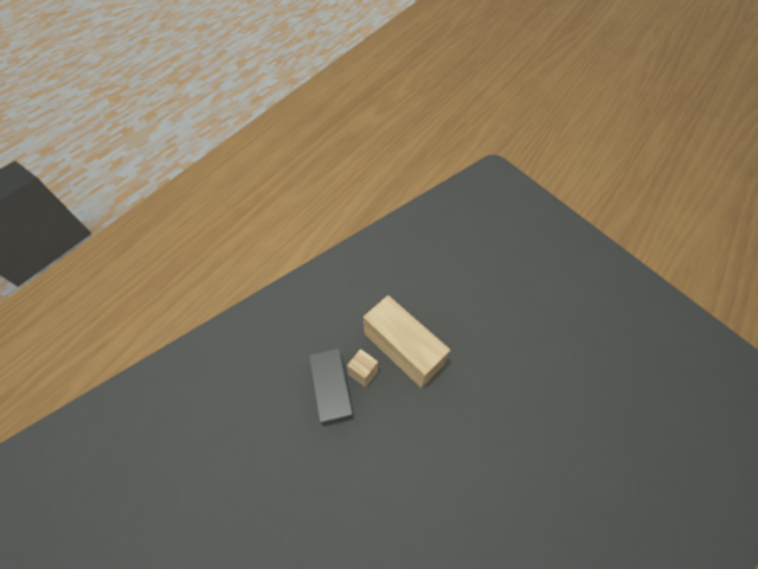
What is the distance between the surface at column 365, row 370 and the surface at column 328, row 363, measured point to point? 34 millimetres.
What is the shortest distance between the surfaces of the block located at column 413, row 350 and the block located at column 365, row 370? 17 millimetres.
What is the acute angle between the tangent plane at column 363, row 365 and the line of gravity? 89 degrees.
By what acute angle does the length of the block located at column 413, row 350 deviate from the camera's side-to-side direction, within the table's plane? 46 degrees.
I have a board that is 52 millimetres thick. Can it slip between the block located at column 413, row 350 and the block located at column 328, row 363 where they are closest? No.
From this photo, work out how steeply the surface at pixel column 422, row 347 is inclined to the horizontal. 0 degrees.
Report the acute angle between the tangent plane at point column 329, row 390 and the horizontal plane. 0 degrees.
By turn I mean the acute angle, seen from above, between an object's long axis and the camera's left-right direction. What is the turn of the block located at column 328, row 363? 76 degrees.
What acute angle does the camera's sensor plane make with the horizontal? 31 degrees.
